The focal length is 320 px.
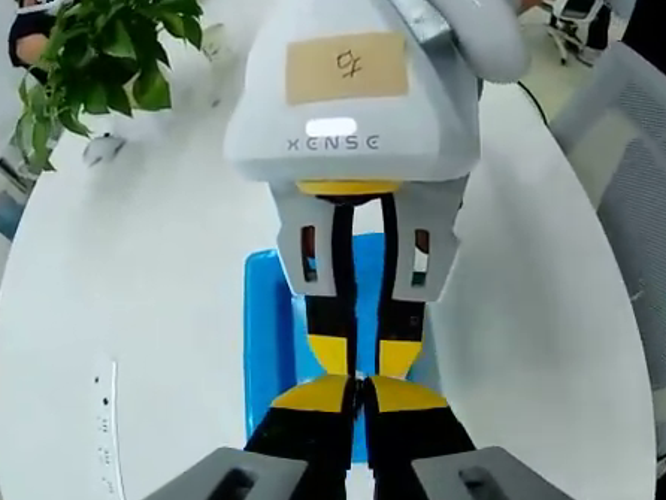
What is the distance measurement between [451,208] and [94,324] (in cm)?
44.8

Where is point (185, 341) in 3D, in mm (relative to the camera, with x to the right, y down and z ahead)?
(-155, 96, 297)

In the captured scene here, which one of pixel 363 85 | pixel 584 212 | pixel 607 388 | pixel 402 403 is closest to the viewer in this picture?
pixel 363 85

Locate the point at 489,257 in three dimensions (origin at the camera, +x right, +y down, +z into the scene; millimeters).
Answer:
(145, 8, 269)

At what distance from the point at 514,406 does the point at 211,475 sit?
0.815ft

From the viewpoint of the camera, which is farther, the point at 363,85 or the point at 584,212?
the point at 584,212

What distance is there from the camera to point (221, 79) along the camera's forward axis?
0.523 meters

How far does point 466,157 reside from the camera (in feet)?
0.232

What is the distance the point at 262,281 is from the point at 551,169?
13.22 inches

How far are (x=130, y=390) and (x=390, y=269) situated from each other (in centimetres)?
33.2

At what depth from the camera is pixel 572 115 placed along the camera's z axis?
281 millimetres

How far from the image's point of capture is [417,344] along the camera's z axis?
5.79 inches

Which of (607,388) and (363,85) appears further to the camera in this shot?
(607,388)

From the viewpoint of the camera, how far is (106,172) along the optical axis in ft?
1.588

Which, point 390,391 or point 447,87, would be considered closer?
point 447,87

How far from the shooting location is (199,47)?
1.397ft

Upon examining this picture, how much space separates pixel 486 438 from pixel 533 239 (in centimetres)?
19.2

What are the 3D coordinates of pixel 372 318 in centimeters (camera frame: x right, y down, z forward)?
(3.4, 6.0, 26.7)

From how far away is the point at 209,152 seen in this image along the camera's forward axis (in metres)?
0.421

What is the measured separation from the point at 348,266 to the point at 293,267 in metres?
0.027

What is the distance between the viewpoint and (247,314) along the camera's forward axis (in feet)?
0.776

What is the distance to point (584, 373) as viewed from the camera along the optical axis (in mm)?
198

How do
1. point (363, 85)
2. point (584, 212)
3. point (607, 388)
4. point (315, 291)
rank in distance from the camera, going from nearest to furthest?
point (363, 85), point (315, 291), point (607, 388), point (584, 212)
